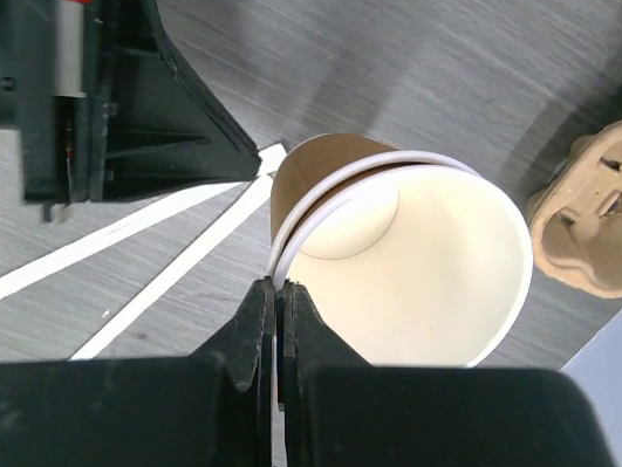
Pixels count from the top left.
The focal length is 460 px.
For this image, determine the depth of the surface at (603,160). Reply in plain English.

By my estimate, the surface at (603,160) is 0.303 meters from the camera.

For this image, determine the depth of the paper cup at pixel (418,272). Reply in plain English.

By my estimate, the paper cup at pixel (418,272) is 0.199 meters from the camera.

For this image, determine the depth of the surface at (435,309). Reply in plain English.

By my estimate, the surface at (435,309) is 0.186 meters from the camera.

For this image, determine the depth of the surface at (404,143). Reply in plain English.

By my estimate, the surface at (404,143) is 0.295 meters from the camera.

